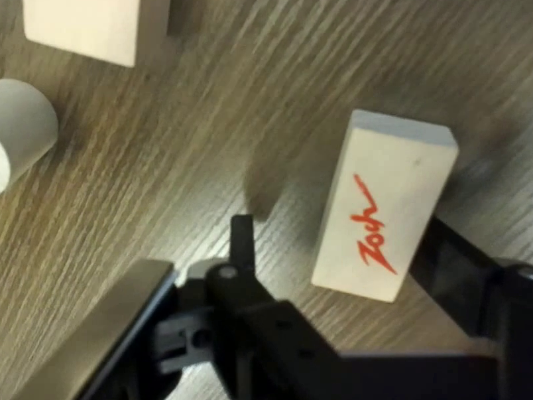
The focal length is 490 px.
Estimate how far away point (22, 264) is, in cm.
21.2
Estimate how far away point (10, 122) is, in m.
0.149
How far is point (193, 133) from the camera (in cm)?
16.2
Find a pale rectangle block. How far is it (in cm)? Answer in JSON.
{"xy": [384, 214], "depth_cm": 13.6}
